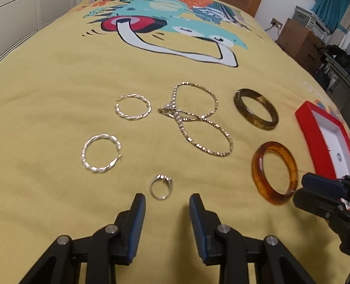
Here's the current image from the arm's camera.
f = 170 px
What's the distance from my viewpoint to the surface at 229,168, in m?
0.159
What's the distance from my viewpoint to the surface at 114,149, in m?
0.144
What's the distance from my viewpoint to the bed cover seen at 35,86, in m?
0.174
What's the distance from my viewpoint to the surface at 115,96, in m?
0.181
